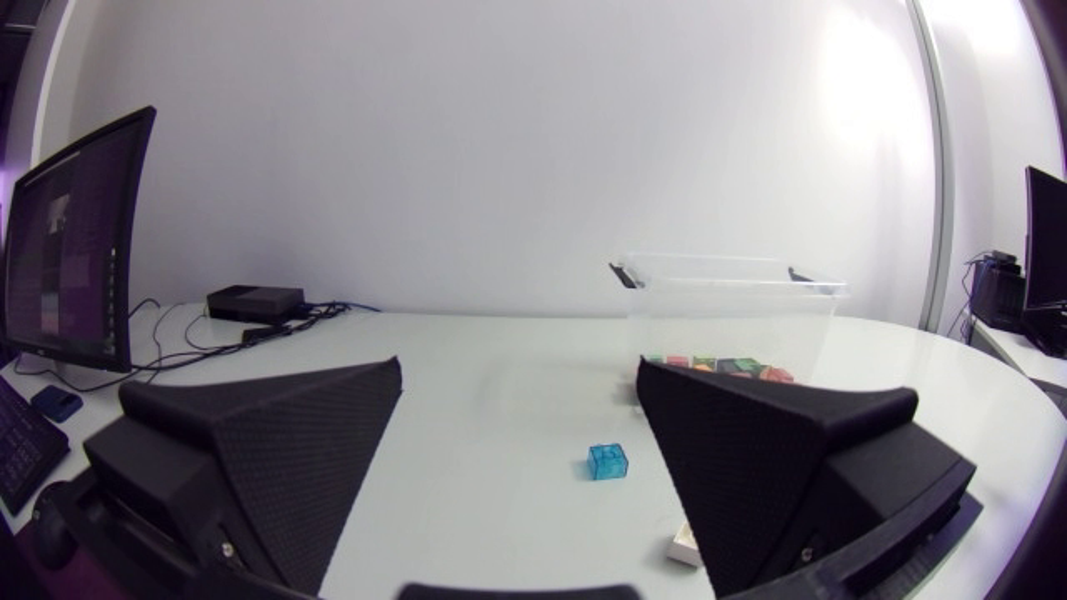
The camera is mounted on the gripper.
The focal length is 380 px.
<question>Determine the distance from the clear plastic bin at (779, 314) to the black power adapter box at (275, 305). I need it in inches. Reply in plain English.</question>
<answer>Approximately 33.8 inches.</answer>
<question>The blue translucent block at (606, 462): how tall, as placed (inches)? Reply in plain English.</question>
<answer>It stands 0.8 inches high.</answer>
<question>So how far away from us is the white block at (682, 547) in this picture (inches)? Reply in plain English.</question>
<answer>Roughly 7.8 inches from the viewpoint.</answer>
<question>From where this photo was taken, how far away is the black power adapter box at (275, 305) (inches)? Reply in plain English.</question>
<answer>About 26.4 inches.</answer>
